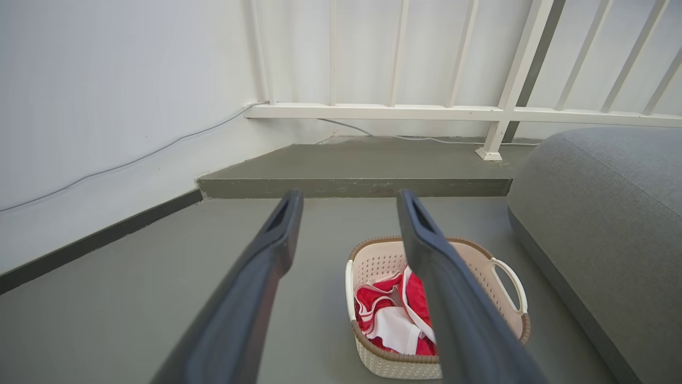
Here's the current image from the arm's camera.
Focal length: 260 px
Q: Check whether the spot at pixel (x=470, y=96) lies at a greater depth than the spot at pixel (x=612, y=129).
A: Yes.
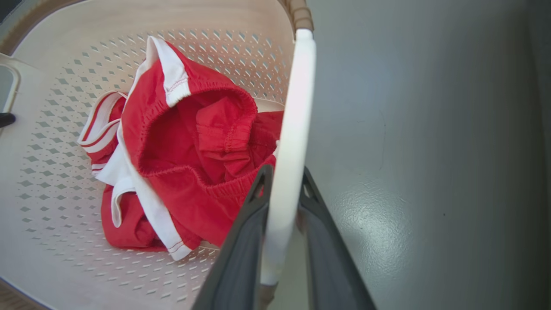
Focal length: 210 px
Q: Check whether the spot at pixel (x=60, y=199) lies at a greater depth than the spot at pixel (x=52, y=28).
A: Yes.
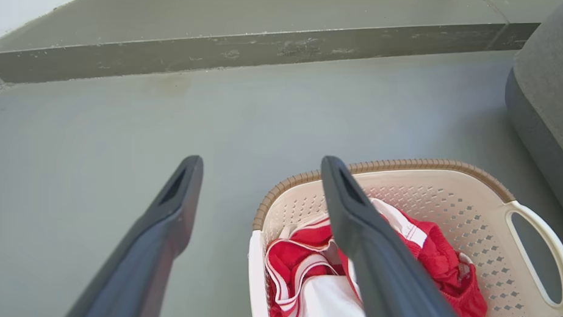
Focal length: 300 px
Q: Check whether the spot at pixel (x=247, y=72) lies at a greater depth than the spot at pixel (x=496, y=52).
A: No.
